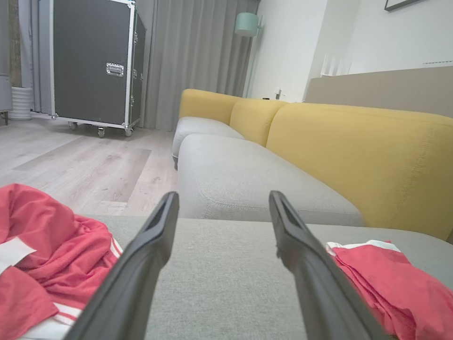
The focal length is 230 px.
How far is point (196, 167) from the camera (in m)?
0.875
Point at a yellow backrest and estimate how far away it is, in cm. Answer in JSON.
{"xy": [397, 158], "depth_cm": 71.2}
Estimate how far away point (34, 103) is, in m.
2.922
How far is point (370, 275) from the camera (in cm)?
28.1
